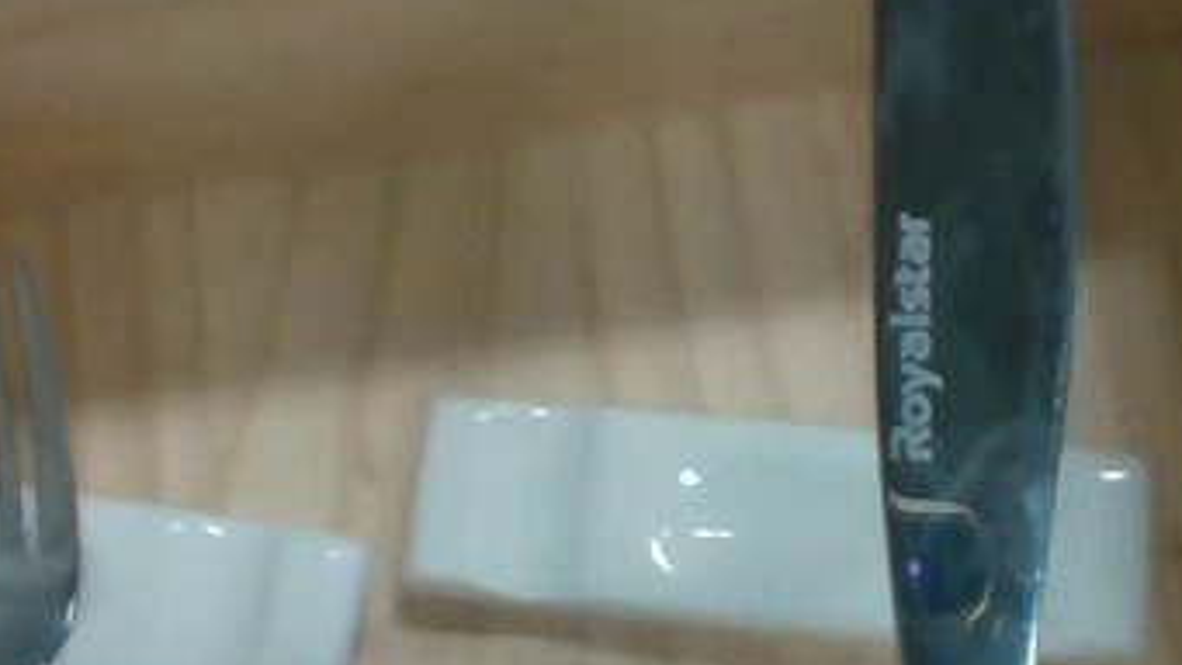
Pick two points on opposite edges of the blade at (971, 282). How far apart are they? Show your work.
Actual size ≈ 1.6 cm
Opposite edges: (878, 282), (1072, 282)
Size in pixels = 1072 - 878 = 194 px
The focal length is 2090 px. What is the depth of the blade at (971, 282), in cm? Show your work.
Depth = focal length * actual size / size in pixels = 2090 * 1.6 / 194 = 17.2 cm
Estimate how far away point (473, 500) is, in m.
0.314
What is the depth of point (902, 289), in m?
0.173
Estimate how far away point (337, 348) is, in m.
0.330
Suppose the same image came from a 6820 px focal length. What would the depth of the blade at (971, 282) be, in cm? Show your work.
Depth = focal length * actual size / size in pixels = 6820 * 1.6 / 194 = 56.2 cm
